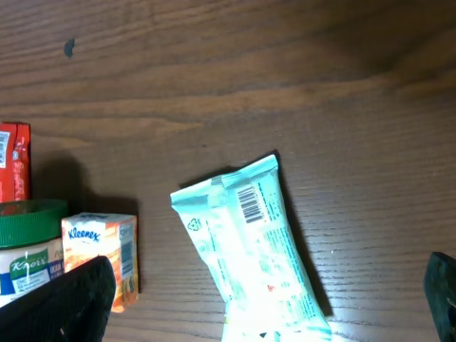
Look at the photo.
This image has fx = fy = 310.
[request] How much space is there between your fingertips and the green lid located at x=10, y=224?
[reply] 22.4 centimeters
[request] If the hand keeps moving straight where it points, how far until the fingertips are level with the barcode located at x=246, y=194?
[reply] 11.7 centimeters
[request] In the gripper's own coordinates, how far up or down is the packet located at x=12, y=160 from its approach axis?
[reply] 3.4 centimeters down
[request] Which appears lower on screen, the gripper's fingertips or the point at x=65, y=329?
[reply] the point at x=65, y=329
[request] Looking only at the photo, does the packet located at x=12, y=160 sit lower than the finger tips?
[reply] no
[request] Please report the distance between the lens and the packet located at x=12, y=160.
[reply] 27.2 centimeters
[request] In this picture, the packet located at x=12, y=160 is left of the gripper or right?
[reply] left
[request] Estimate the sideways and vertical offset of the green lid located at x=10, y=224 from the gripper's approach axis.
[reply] 18.5 centimeters left; 5.7 centimeters down
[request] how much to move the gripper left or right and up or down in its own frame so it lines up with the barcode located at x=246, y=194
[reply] 1.3 centimeters left; 3.4 centimeters down
